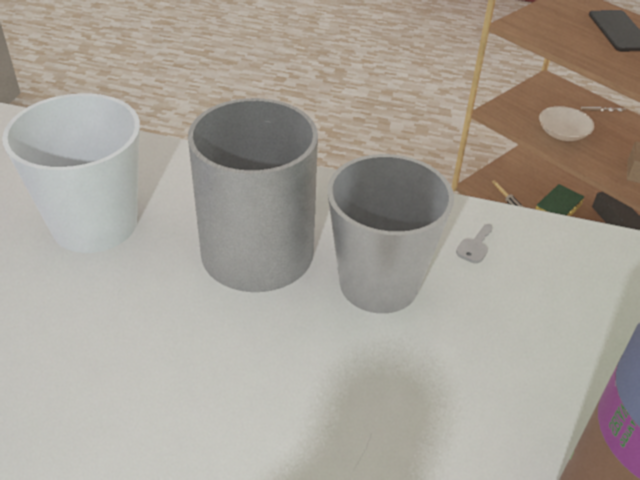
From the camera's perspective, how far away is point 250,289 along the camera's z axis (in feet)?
1.589

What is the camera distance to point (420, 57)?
7.075 ft

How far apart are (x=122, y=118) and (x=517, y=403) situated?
0.314 meters

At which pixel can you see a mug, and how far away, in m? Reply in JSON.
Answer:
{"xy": [255, 205], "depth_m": 0.435}

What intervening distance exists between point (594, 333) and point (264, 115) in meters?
0.253

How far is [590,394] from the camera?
17.14 inches

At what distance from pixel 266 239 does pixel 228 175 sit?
0.053 m

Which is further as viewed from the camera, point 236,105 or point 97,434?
point 236,105

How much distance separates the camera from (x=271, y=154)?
1.643ft

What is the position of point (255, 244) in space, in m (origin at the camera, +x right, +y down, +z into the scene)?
(-0.040, 0.003, 0.456)

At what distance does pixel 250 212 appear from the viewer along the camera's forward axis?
0.438m

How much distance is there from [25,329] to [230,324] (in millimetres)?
126

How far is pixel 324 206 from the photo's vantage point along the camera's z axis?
55.1 centimetres

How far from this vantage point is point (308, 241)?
0.485m

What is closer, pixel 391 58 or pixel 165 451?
pixel 165 451

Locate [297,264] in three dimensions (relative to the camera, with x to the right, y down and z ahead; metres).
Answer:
(-0.015, 0.016, 0.485)

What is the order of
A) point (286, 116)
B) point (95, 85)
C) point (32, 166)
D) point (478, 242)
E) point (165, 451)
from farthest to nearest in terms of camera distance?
point (95, 85), point (478, 242), point (286, 116), point (32, 166), point (165, 451)

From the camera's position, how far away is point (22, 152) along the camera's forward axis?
48.5cm
